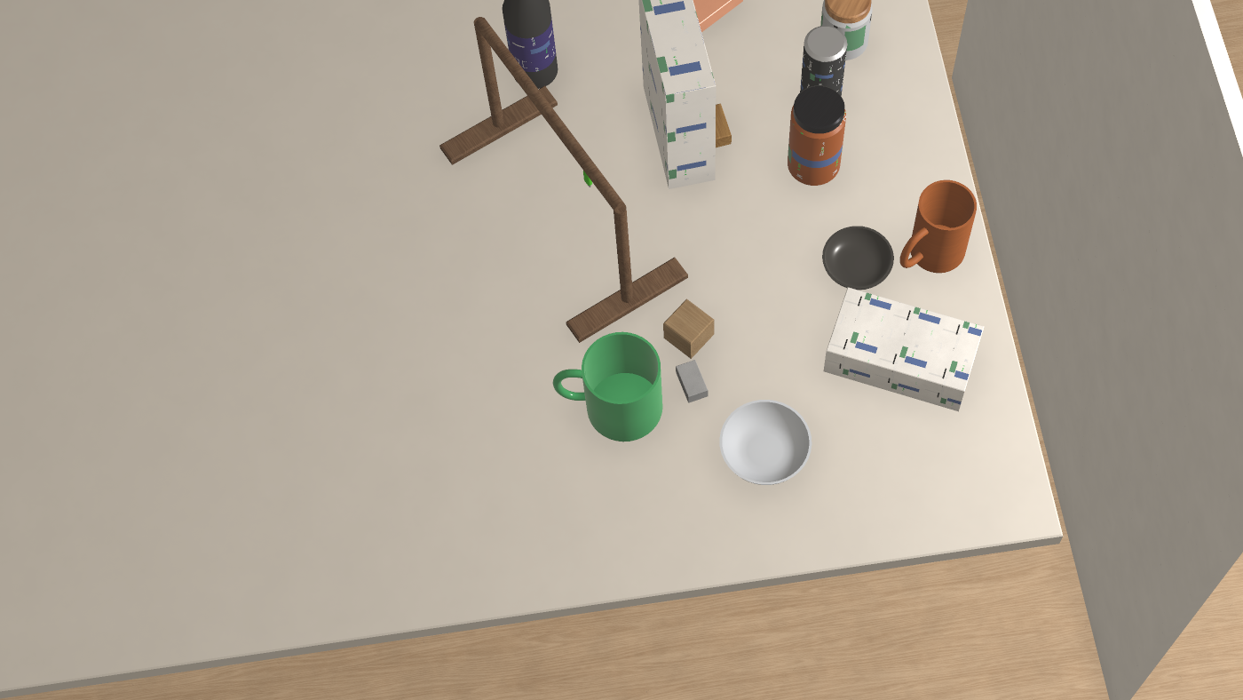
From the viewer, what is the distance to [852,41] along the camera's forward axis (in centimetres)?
245.9

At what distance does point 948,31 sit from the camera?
139.72 inches

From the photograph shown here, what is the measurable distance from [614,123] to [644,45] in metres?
0.137

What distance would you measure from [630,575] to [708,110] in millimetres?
557

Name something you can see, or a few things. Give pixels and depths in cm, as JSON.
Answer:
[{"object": "jar", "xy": [816, 135], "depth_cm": 231.6}, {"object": "block", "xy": [692, 381], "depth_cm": 229.5}]

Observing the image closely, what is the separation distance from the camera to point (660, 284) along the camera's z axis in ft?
7.745

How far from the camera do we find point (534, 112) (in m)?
2.475

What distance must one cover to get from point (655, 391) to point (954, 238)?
40.9cm

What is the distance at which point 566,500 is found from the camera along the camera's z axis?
2257mm

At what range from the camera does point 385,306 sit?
237.6 cm

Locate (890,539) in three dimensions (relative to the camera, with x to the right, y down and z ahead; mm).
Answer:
(311, 219, 2221)

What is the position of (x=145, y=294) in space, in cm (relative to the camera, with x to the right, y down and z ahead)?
(-59.5, -6.9, 239.7)

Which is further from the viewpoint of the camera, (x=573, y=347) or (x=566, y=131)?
(x=573, y=347)

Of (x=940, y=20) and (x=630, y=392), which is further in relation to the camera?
(x=940, y=20)

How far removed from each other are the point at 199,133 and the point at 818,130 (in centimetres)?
80.8

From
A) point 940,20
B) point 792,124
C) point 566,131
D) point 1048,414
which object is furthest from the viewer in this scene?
point 940,20

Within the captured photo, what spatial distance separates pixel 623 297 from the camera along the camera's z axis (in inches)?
92.13

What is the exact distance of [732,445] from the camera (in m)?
2.267
